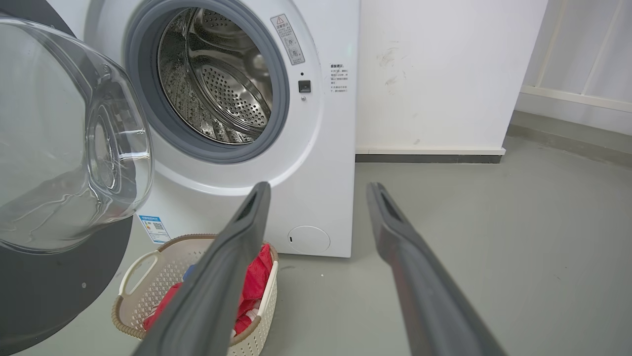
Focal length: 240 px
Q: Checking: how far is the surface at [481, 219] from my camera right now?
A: 0.803 metres
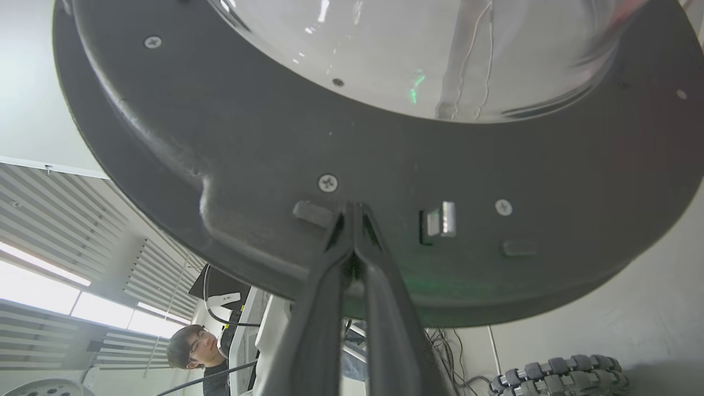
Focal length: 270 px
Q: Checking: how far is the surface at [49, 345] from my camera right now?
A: 2.134 metres
